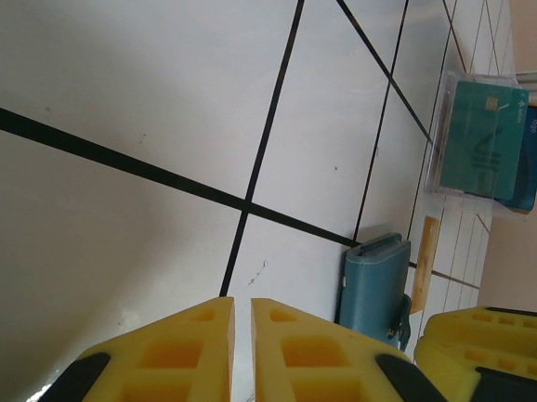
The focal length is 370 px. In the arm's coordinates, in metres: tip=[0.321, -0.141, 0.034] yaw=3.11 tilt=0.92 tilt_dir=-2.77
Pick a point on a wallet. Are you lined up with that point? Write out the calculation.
Wallet: at (374, 304)
Where the gripper would land if it went straight down: (178, 287)
Error right in the image: about 0.117 m
Error up in the image: about -0.044 m
Image right, in the arm's axes = (cos(yaw), sin(yaw)) = (cos(3.11), sin(3.11)) = (-1.000, 0.032)
Image up, in the arm's axes = (-sin(yaw), cos(yaw)) = (-0.032, -1.000)
Move = error right * image right + error up * image up = 0.117 * (-1.000, 0.032) + (-0.044) * (-0.032, -1.000) = (-0.116, 0.048) m
Goal = tip + move = (0.321, -0.141) + (-0.116, 0.048) = (0.205, -0.093) m
Length of the move = sqrt((-0.116)^2 + 0.048^2) = 0.126 m
Lined up (within 0.02 m)? 0.126 >= 0.02, so no
